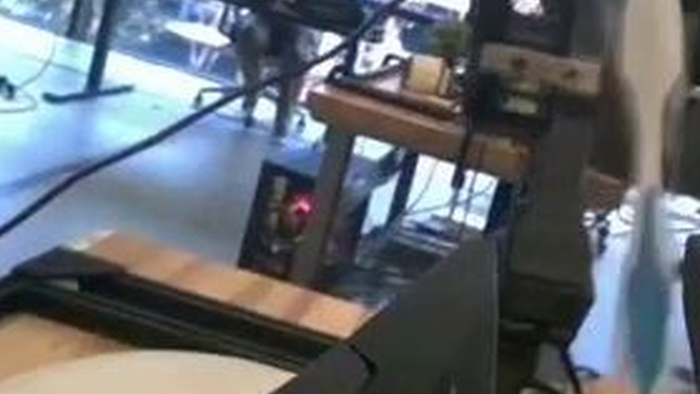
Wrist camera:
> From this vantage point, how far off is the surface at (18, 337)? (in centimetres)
65cm.
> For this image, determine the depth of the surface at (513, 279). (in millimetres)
567mm.
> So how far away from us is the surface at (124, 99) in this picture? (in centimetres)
467cm.
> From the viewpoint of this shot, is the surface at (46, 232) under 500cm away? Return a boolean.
True
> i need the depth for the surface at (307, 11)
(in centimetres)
399cm.
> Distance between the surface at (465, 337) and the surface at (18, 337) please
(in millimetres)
623mm.
